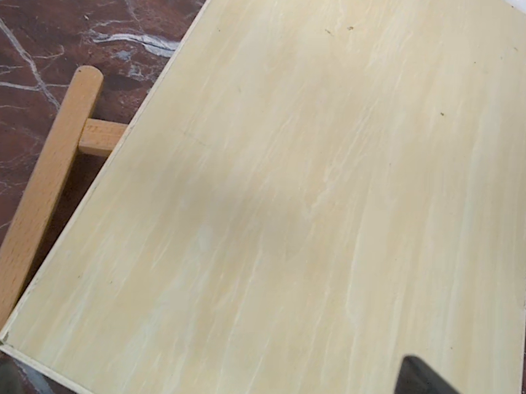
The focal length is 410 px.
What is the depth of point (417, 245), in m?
0.286
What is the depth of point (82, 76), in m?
0.277
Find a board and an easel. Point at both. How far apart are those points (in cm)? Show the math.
Board: pixel (293, 237), depth: about 26.4 cm
Easel: pixel (76, 135), depth: about 26.1 cm
Difference in the image plane: about 15.0 cm
Depth difference = 26.4 - 26.1 = 0.3 cm
Distance = sqrt(difference in the image plane^2 + depth difference^2) = sqrt(15.0^2 + 0.3^2) = 15.0 cm
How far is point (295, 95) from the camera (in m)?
0.307
